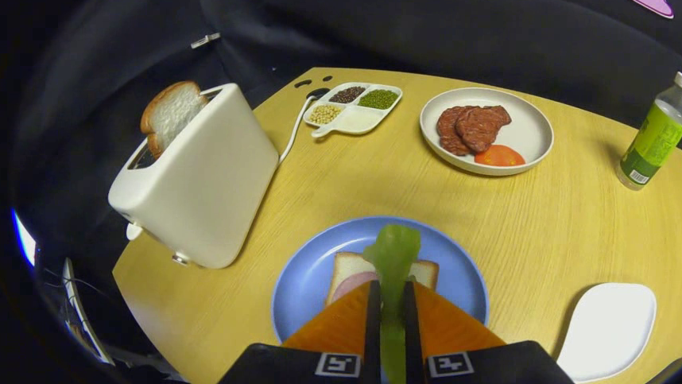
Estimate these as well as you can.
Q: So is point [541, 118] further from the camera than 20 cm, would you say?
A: Yes
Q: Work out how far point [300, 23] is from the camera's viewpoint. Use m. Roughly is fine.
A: It's 0.58 m away.
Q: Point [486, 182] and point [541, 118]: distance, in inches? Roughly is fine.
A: It's about 7 in.
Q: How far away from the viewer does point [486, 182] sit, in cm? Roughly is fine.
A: 29 cm from the camera.
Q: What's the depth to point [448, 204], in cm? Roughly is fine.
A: I'd say 29 cm.
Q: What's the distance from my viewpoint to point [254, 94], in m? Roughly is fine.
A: It's about 0.87 m away.
